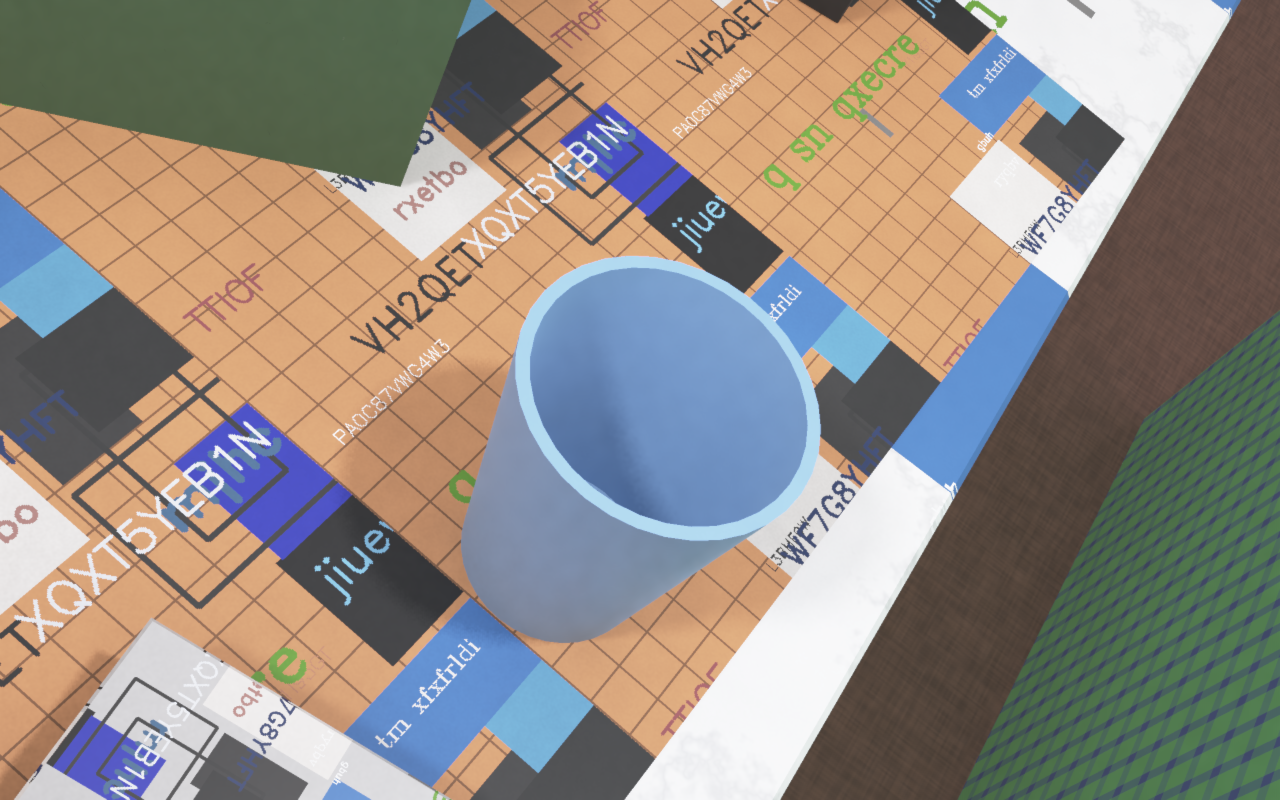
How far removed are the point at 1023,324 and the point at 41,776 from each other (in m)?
0.313

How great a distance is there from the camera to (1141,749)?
1145 millimetres

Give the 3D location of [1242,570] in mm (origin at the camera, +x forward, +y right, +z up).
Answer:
(1206, 457, -129)

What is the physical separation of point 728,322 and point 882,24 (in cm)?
22.4

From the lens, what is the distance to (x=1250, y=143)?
2095mm

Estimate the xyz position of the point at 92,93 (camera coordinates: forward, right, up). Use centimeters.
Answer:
(39.4, -13.6, 7.6)

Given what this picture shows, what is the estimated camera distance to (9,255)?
37.7 cm

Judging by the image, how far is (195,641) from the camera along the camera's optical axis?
1.136 feet

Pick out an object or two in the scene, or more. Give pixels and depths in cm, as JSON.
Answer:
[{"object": "cup", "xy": [643, 432], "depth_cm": 37.9}]

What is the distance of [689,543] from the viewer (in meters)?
0.310

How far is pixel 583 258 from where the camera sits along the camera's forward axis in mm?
438

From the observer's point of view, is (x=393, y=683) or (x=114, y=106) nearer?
(x=393, y=683)

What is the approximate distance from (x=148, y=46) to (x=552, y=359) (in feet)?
0.419

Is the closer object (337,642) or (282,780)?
(282,780)

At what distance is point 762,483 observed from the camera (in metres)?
0.342

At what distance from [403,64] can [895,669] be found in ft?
3.889

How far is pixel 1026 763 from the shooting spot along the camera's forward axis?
1.341 meters

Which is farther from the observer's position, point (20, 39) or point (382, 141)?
point (382, 141)
